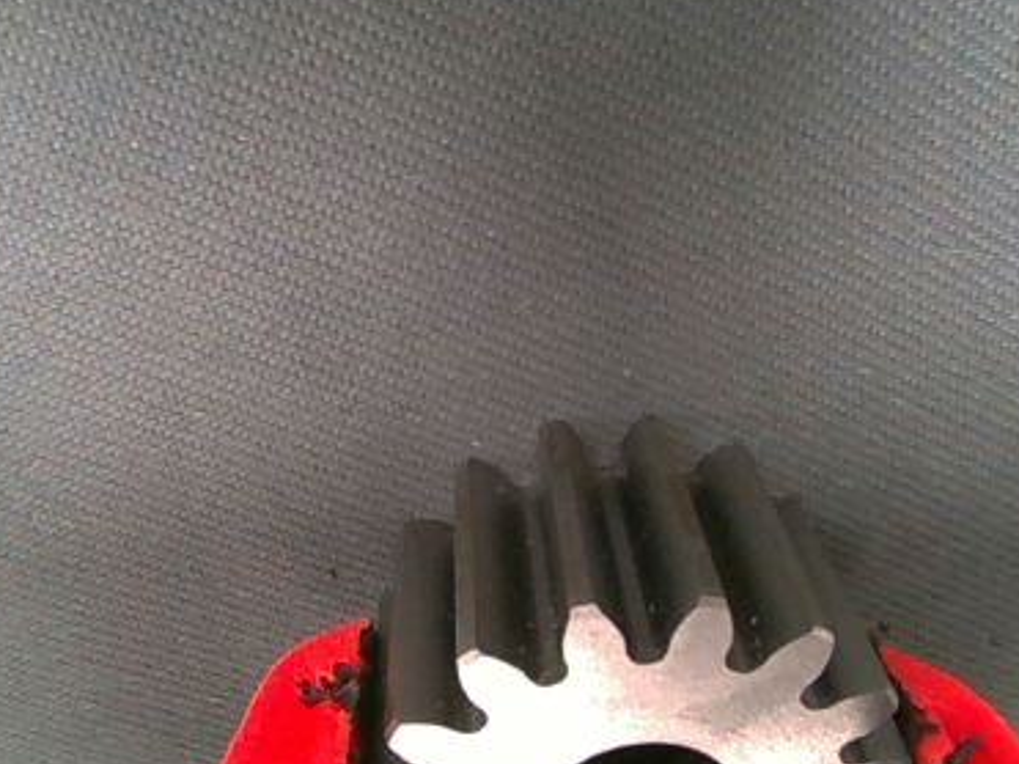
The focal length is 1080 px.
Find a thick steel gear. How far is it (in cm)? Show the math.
Position in the image: (641, 704)
Edge pixels: (383, 698), (894, 698)
Size in pixels = 894 - 383 = 511 px
Actual size ~ 3.7 cm
Distance = focal length * actual size / size in pixels = 1080 * 3.7 / 511 = 7.8 cm
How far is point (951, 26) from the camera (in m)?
0.079
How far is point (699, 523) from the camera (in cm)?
8.4
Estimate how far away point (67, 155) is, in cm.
8.1
